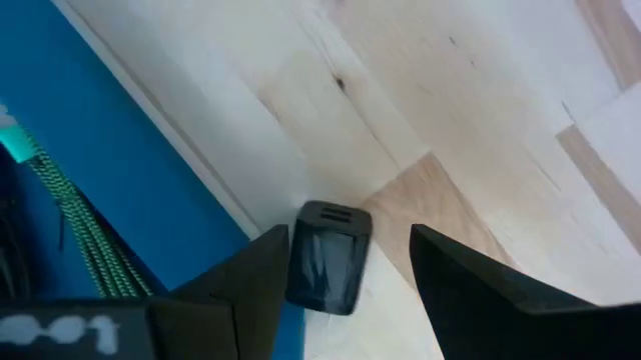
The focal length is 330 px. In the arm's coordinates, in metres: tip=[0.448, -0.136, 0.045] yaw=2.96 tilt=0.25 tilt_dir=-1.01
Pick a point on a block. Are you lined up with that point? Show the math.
Block: at (329, 257)
Where the gripper would land: (358, 221)
Error right in the picture ≈ -0.012 m
Error up in the picture ≈ -0.013 m
Picture right, in the arm's axes = (cos(yaw), sin(yaw)) = (cos(2.96), sin(2.96)) = (-0.984, 0.181)
Picture up, in the arm's axes = (-sin(yaw), cos(yaw)) = (-0.181, -0.984)
Move = error right × picture right + error up × picture up = -0.012 × (-0.984, 0.181) + (-0.013) × (-0.181, -0.984) = (0.014, 0.011) m
New position = tip + move = (0.448, -0.136) + (0.014, 0.011) = (0.462, -0.125) m
Length of the move = √(0.014² + 0.011²) = 0.018 m
Lined up (within 0.02 m)? 0.018 < 0.02, so yes
